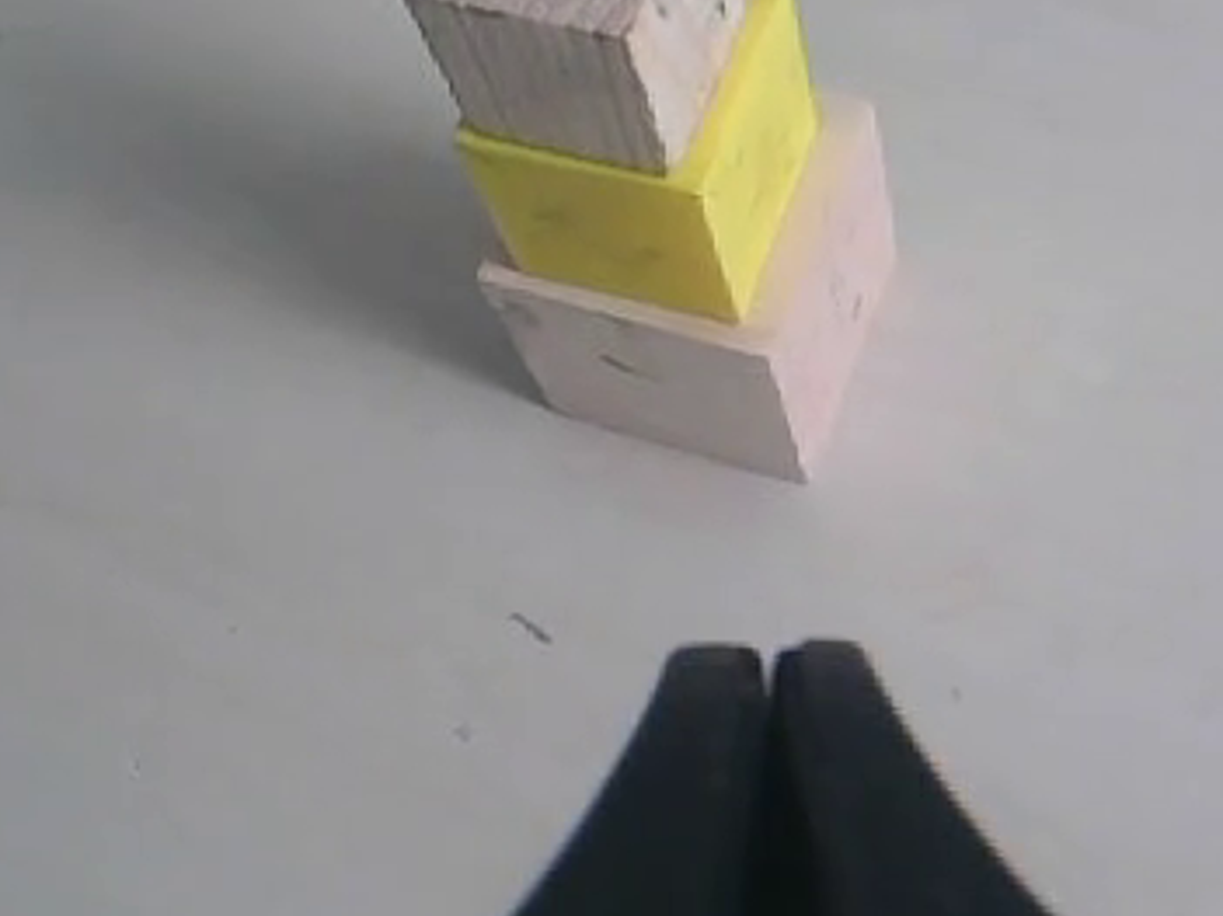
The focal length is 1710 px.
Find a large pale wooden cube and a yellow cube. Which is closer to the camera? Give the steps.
Large pale wooden cube: at (747, 395), depth ≈ 43.3 cm
Yellow cube: at (677, 242), depth ≈ 38.3 cm
Compare the depths: 38.3 < 43.3
Answer: yellow cube
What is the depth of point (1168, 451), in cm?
46.4
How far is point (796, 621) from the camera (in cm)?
45.8
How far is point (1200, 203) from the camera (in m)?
0.499
